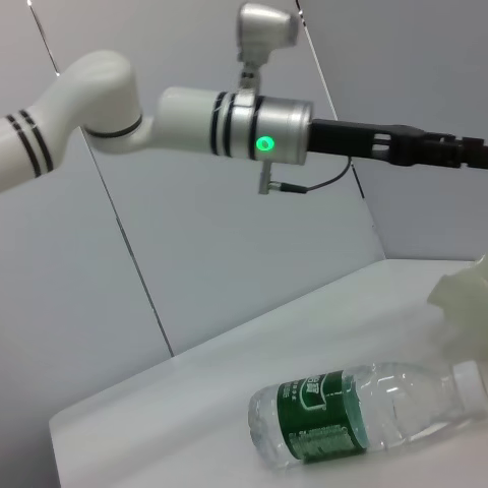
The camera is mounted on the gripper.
Operator: Does the bottle seen at (364,415) have a width larger than 13 cm? (yes/no)
Robot: No
Operator: If I'm looking through this camera, how far away is the bottle seen at (364,415)? Roughly is fine.
Robot: About 47 cm
Operator: The bottle seen at (364,415) length? Roughly is fine.
Robot: About 18 cm
